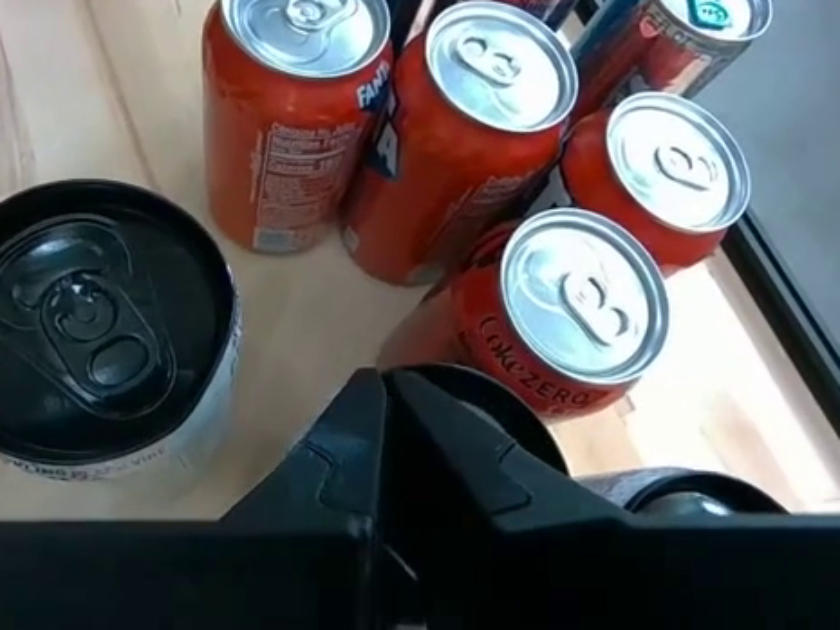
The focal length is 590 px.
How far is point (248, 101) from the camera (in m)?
0.187
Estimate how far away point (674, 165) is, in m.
0.195
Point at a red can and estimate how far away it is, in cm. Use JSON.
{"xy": [674, 27], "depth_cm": 20.6}
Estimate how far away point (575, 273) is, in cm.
17.0
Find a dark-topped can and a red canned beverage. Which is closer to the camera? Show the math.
Dark-topped can: at (80, 320), depth: about 10.7 cm
Red canned beverage: at (546, 315), depth: about 16.4 cm
Depths: 10.7 < 16.4
Closer: dark-topped can
